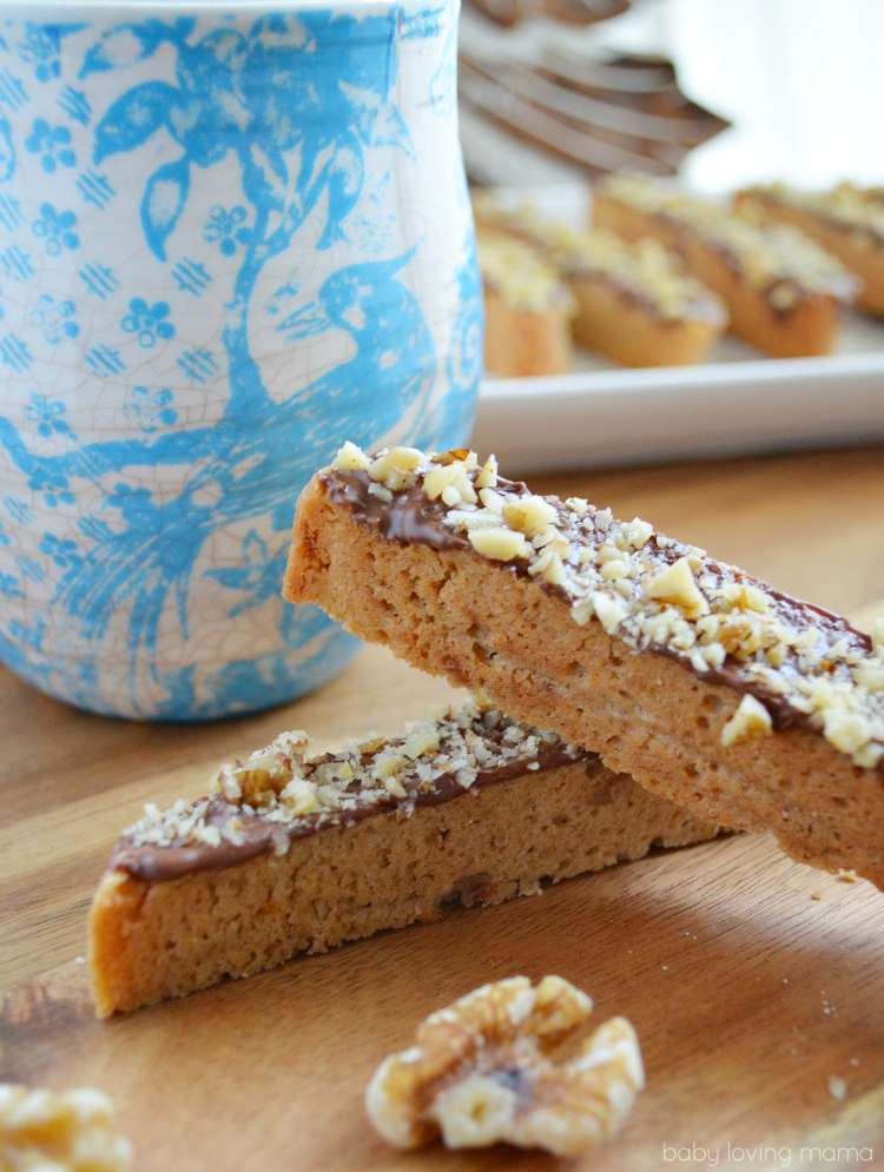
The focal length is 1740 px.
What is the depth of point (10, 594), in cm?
24.8
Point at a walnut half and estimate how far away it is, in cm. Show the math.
Position in the image: (509, 1073)
Opposite edges: (365, 1092), (639, 1057)
Size in pixels = √((639 − 365)² + (1092 − 1057)²) = 276 px
Actual size ≈ 3.1 cm
Depth = focal length × actual size / size in pixels = 1740 × 3.1 / 276 = 19.5 cm
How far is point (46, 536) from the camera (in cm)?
23.8
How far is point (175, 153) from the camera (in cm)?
21.9
